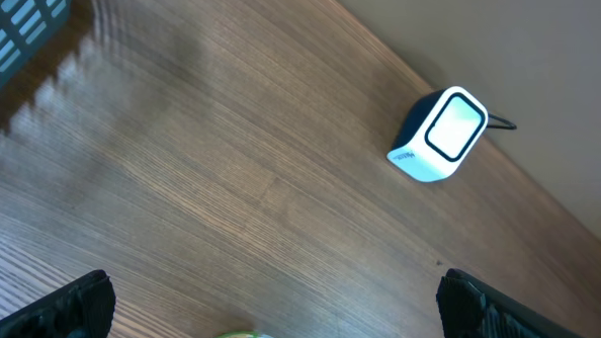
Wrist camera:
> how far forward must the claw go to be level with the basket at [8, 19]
22.2 centimetres or so.
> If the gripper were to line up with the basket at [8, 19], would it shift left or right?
Left, as far as I can tell.
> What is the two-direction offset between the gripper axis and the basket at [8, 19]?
You'd move 22.0 centimetres left and 6.7 centimetres up.
